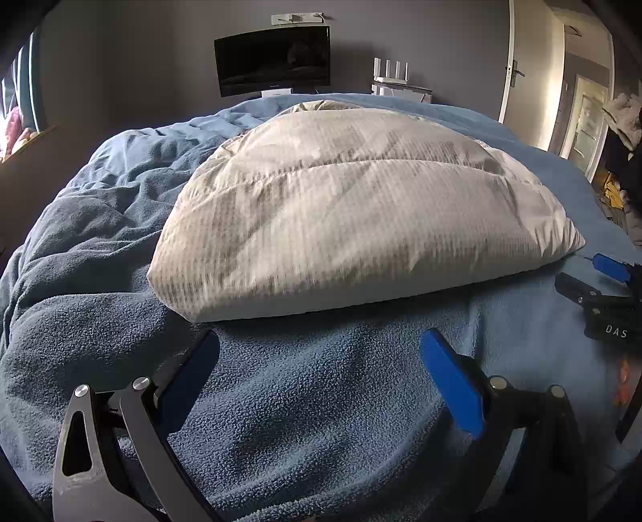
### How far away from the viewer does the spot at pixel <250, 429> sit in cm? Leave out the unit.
12.2

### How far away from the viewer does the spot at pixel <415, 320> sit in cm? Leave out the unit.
18.0

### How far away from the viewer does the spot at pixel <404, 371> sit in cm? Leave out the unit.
15.0

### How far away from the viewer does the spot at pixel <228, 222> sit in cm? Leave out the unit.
18.4

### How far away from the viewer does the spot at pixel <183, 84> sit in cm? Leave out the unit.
126.5

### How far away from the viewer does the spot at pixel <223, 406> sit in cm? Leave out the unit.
13.3

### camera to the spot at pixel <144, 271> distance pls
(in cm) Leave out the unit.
21.7

